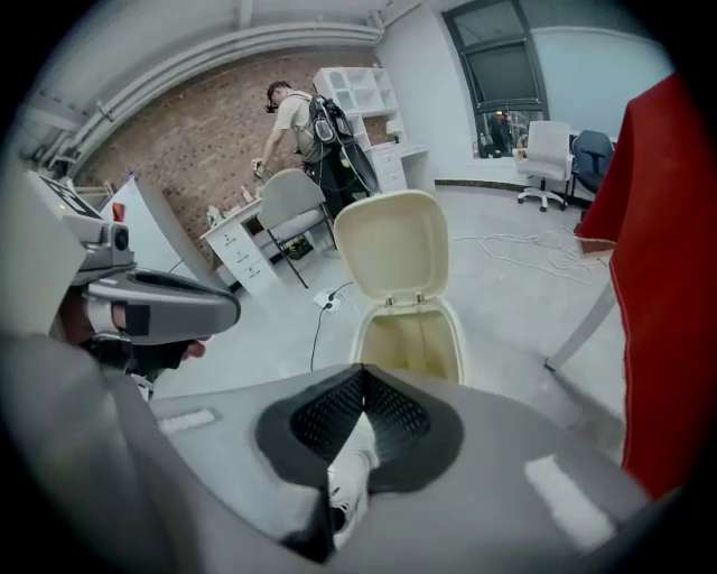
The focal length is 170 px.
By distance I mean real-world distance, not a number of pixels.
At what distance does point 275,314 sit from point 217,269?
1.207m

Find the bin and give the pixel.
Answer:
[417,335]

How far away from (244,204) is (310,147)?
1076 mm

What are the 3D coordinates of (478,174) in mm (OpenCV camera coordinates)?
(1561, -1482, 1759)

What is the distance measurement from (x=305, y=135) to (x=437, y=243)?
140.9cm

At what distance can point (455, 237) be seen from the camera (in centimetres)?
117.5

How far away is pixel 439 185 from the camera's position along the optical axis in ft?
7.557

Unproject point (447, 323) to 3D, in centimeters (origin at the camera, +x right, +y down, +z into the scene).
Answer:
(17.2, 7.8, 31.5)

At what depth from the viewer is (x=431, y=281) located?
0.321 metres

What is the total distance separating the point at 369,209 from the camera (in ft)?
0.766

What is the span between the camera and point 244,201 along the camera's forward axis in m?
1.555

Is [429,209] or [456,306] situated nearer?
[429,209]

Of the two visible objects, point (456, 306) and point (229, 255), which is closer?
point (456, 306)

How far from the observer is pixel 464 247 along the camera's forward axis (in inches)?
41.50

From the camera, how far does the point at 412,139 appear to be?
2.042 metres

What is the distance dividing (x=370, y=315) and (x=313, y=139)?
1.369 metres

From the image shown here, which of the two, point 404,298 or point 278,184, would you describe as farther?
point 278,184

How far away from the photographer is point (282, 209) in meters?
0.942
